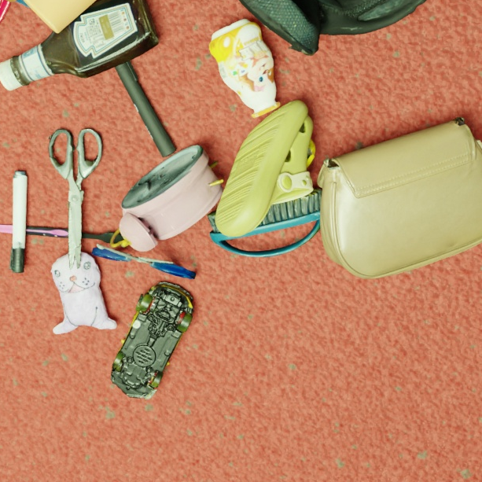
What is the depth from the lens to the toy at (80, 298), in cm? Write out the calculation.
Edges: (84, 252), (84, 325)
Physical span parallel to the image plane ≈ 9.3 cm
Span in pixels = 325 − 252 = 73 px
Focal length ≈ 720 px
Depth = focal length × physical span / span in pixels = 720 × 9.3 / 73 = 91.7 cm
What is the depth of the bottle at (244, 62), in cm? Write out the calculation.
Edges: (226, 26), (267, 113)
Physical span parallel to the image plane ≈ 11.2 cm
Span in pixels = √((267 − 226)² + (113 − 26)²) = 96 px
Depth = focal length × physical span / span in pixels = 720 × 11.2 / 96 = 84.0 cm
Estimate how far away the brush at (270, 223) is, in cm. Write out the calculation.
Edges: (210, 238), (319, 213)
Physical span parallel to the image plane ≈ 13.4 cm
Span in pixels = √((319 − 210)² + (238 − 213)²) = 112 px
Depth = focal length × physical span / span in pixels = 720 × 13.4 / 112 = 86.1 cm
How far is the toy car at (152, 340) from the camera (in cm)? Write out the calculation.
Edges: (178, 285), (124, 393)
Physical span parallel to the image plane ≈ 15.4 cm
Span in pixels = √((178 − 124)² + (393 − 285)²) = 121 px
Depth = focal length × physical span / span in pixels = 720 × 15.4 / 121 = 91.6 cm
